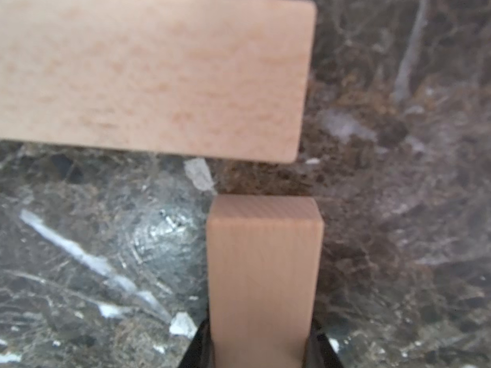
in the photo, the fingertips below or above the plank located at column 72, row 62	below
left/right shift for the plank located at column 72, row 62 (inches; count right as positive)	-1.5
